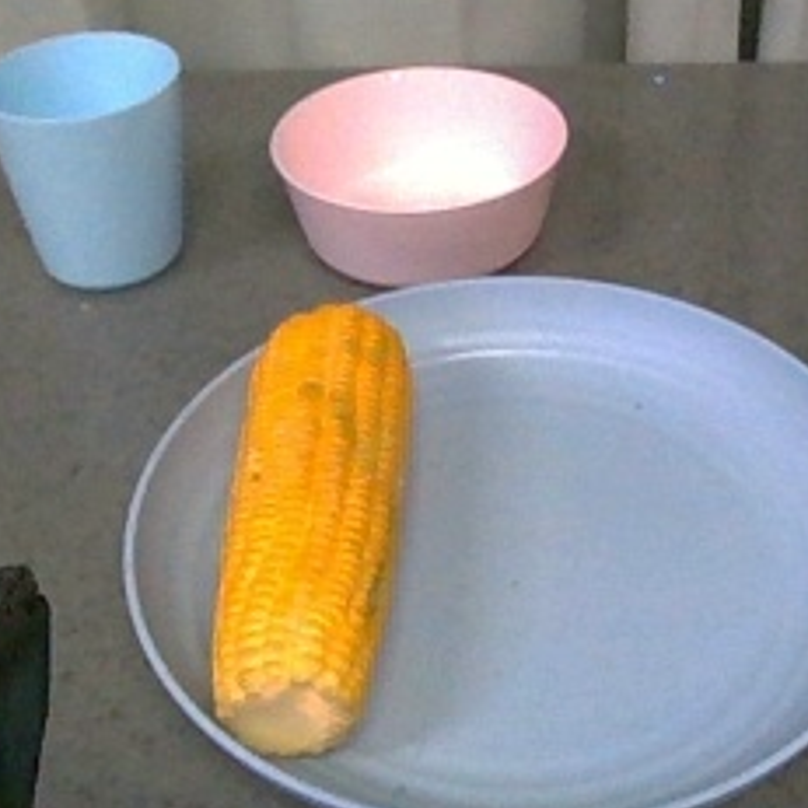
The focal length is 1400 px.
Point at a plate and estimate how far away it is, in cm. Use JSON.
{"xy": [655, 529], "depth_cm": 42.8}
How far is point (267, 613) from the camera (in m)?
0.349
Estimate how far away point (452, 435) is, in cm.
46.4
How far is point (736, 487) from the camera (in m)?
0.442
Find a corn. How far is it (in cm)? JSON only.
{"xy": [306, 585], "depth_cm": 35.6}
